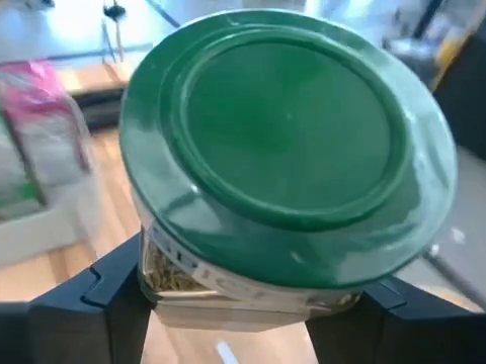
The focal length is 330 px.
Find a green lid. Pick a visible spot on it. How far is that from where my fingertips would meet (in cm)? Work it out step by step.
Where the fingertips would meet: pixel (230, 239), depth ~ 10.9 cm
Green lid: pixel (283, 172), depth ~ 5.6 cm
Ahead = object depth - fingertip depth = 5.6 - 10.9 = -5.3 cm
Right of the fingertips ~ 0.4 cm
Down from the fingertips ~ -2.0 cm
Total distance = sqrt(ahead**2 + right**2 + down**2) = sqrt((-5.3)**2 + 0.4**2 + (-2.0)**2) = 5.7 cm
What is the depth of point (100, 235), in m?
0.313
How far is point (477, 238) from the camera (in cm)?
144.3
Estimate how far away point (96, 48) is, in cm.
242.1
